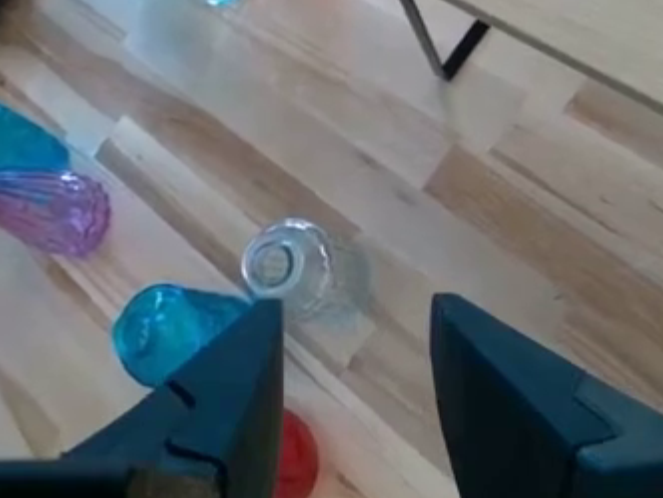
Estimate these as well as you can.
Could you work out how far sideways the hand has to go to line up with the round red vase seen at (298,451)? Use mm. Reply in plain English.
Compared with the fingertips, the round red vase seen at (298,451) sits off to the side by 10 mm to the left.
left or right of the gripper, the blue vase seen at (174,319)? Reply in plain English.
Compared with the jaws, the blue vase seen at (174,319) is off to the left.
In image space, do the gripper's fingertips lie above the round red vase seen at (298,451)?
Yes.
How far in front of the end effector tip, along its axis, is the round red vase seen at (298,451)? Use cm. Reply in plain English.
Looking down the gripper's axis, the fingertips are behind the round red vase seen at (298,451) by 23.3 cm.
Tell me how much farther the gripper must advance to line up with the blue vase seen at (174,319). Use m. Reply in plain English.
The forward offset of the blue vase seen at (174,319) from the gripper's fingertips along the gripper's axis is 0.240 m.
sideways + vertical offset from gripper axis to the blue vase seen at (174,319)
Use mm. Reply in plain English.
The in-plane displacement from the gripper axis to the blue vase seen at (174,319) amounts to 83 mm to the left and 138 mm down.
